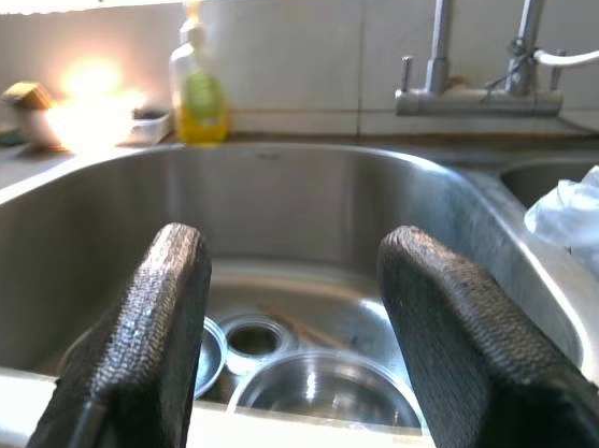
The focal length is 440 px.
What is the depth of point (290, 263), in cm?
61.4
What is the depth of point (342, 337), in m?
0.513
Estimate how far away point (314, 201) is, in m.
0.579
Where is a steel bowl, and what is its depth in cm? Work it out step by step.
Location: (337, 386)
Opposite edges: (325, 418), (331, 351)
Apparent span = sqrt((331 - 325)**2 + (418 - 351)**2) = 67 px
Physical span ~ 6.0 cm
Depth = focal length * physical span / apparent span = 440 * 6.0 / 67 = 39.4 cm
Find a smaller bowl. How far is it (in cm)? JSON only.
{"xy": [213, 348], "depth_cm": 47.4}
